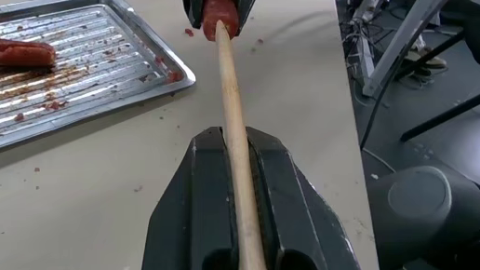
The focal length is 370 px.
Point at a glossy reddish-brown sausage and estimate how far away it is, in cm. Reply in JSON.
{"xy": [218, 7], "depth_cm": 16.2}
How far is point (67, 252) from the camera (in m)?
0.16
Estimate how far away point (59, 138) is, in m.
0.21
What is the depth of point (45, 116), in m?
0.22
